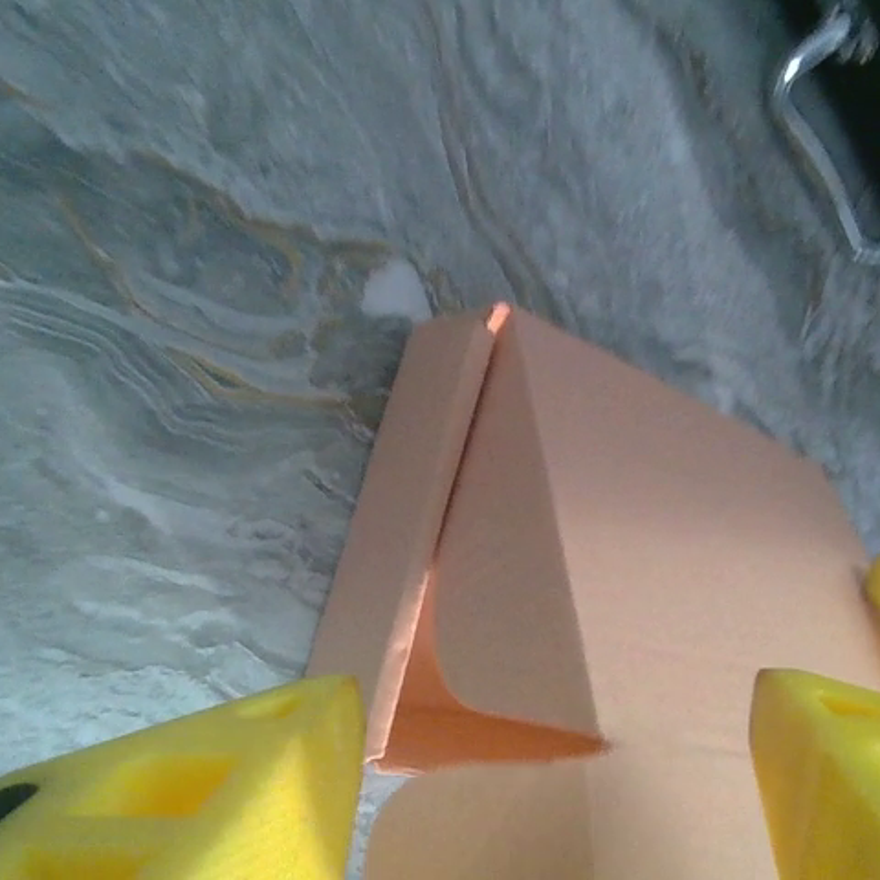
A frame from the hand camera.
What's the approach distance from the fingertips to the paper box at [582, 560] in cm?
About 4.2 cm.

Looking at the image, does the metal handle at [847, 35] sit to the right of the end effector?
Yep.

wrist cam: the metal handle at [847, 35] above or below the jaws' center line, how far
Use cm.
Up 9.4 cm.

